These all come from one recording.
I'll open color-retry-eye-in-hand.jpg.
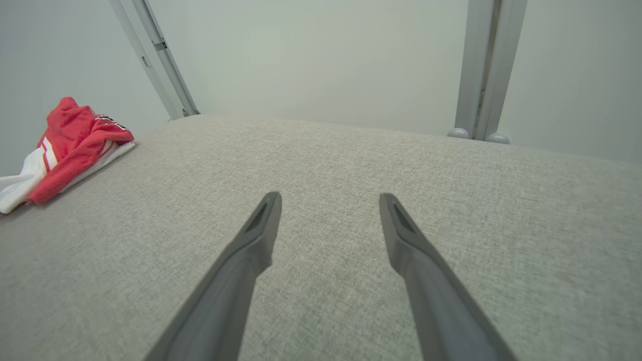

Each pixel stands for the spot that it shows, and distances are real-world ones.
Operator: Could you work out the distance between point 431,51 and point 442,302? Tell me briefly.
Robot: ~496 millimeters
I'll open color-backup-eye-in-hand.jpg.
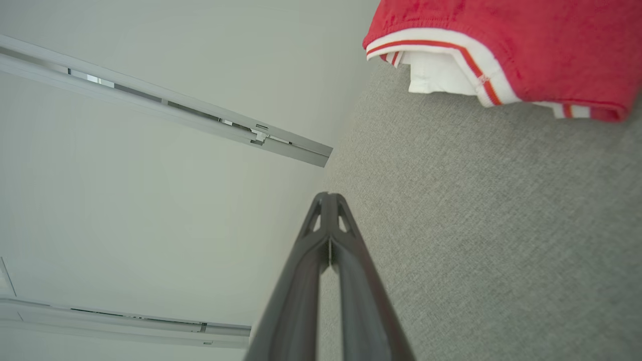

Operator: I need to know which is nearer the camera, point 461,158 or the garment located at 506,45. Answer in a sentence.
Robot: The nearer one is the garment located at 506,45.
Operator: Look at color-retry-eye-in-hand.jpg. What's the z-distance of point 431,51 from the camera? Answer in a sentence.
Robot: It's about 447 millimeters away.
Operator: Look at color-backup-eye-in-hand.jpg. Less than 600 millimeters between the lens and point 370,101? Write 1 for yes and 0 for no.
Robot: 1
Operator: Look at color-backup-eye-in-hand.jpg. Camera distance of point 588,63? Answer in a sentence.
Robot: Its depth is about 90 millimeters.
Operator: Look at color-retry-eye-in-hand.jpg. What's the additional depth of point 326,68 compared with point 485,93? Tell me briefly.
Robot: Something like 140 millimeters.
